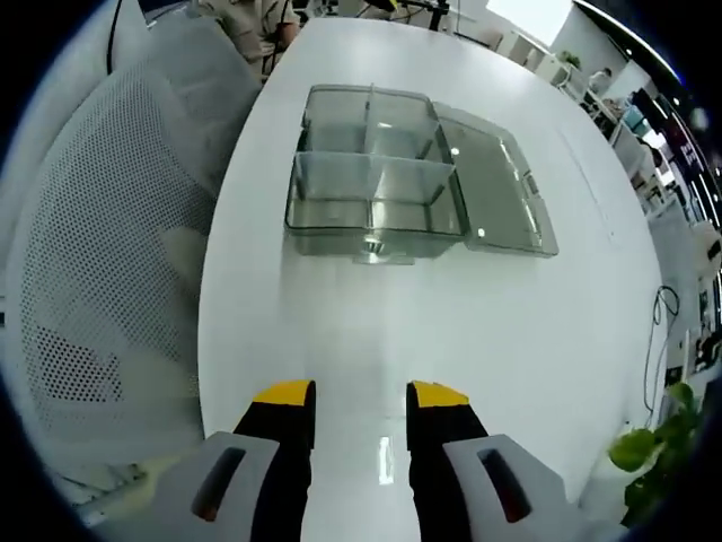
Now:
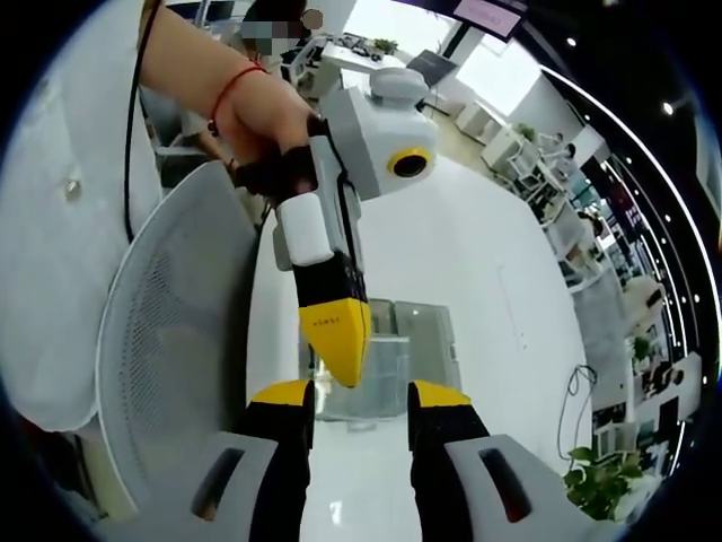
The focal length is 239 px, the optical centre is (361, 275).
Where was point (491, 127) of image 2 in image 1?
[534, 55]
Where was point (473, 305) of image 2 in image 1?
[544, 159]
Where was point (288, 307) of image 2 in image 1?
[289, 127]
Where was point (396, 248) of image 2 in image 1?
[434, 88]
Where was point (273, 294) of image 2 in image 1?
[273, 119]
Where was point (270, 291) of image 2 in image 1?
[269, 119]
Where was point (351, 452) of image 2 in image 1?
[372, 330]
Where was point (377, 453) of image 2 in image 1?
[423, 339]
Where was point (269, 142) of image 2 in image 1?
out of view
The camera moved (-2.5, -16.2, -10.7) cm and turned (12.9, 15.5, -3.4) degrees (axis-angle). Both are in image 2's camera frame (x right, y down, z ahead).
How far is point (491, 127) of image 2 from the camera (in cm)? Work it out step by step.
In image 1: (534, 55)
Lens distortion: too large to triangulate
Depth: about 346.6 cm
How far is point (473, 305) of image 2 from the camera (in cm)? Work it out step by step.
In image 1: (544, 159)
Lens distortion: too large to triangulate
Depth: about 46.9 cm
